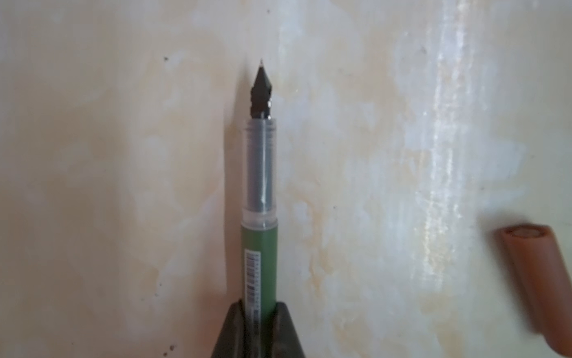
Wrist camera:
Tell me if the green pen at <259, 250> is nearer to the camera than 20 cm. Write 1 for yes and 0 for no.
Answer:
1
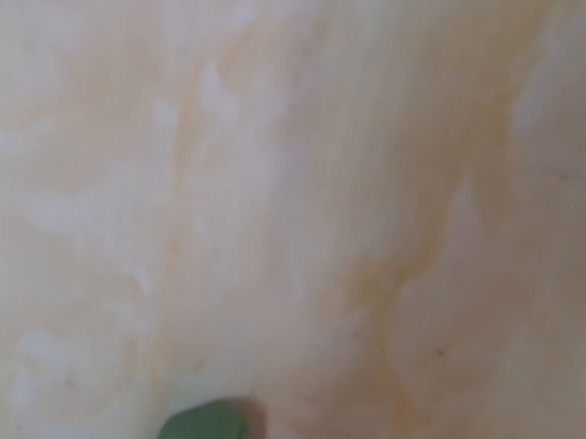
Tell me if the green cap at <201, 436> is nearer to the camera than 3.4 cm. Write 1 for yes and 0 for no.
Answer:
0
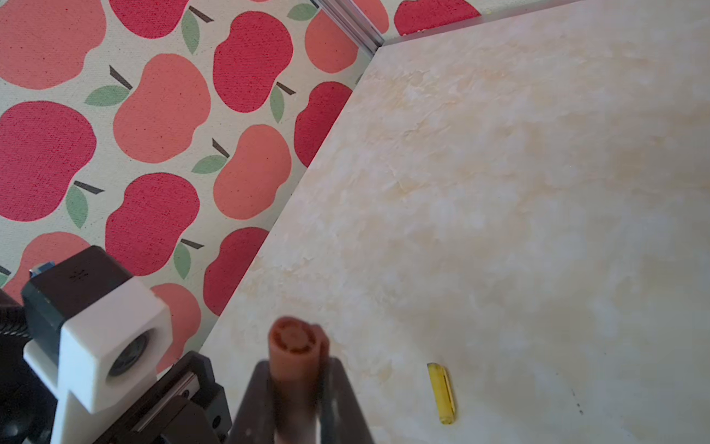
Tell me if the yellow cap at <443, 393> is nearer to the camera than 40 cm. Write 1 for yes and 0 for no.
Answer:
1
